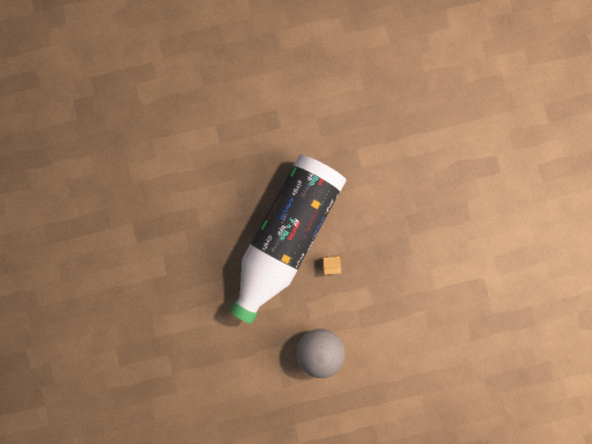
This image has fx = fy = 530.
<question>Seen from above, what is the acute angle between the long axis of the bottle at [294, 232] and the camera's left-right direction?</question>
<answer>61 degrees</answer>
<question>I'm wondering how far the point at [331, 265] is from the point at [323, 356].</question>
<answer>10.8 centimetres</answer>
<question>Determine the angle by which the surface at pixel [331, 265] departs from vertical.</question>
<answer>89 degrees</answer>
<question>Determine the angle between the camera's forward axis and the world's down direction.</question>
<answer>2 degrees</answer>
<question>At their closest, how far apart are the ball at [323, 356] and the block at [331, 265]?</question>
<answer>6.4 centimetres</answer>
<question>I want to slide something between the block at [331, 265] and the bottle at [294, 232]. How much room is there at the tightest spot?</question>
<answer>2.2 centimetres</answer>
